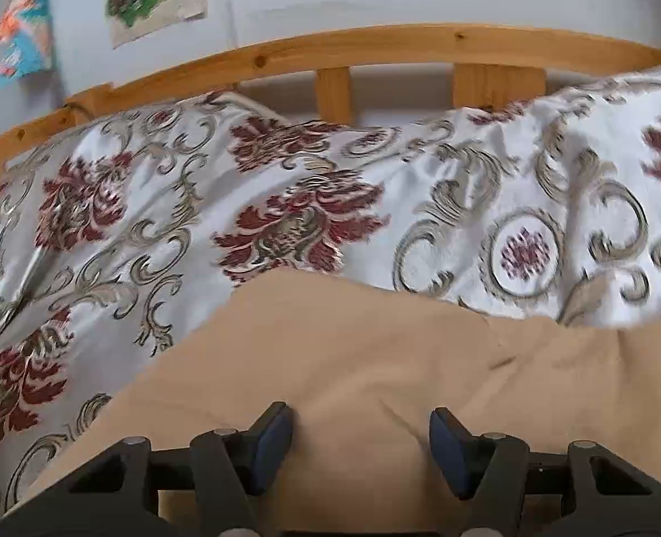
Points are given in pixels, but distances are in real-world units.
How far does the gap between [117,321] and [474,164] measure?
34.7 centimetres

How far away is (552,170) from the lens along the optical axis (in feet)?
1.01

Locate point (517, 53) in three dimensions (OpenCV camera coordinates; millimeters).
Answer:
(228, -283, 438)

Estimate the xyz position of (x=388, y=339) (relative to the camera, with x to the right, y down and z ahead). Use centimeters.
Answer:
(2.2, 2.6, 15.2)

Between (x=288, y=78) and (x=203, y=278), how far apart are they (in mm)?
382

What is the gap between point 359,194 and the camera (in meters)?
0.36

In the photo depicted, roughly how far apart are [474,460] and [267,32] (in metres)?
0.70

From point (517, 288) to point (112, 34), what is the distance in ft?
2.98

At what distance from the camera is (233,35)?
63.1 cm

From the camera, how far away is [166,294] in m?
0.35

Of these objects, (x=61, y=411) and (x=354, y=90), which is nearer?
(x=61, y=411)

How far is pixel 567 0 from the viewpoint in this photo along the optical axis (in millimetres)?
421

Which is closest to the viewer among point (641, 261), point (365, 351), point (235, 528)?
point (235, 528)

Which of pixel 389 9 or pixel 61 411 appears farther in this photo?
pixel 389 9

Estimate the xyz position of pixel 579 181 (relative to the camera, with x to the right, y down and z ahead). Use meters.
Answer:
(0.192, -0.074, 0.279)

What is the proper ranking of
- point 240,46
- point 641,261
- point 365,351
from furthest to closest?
point 240,46 > point 641,261 > point 365,351

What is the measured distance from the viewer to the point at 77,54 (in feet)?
2.46

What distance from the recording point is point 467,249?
0.969ft

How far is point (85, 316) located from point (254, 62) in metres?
0.44

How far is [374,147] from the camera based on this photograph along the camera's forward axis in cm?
47.8

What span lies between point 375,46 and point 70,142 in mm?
474

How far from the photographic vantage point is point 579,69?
1.357ft

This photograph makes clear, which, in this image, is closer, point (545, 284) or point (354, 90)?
point (545, 284)
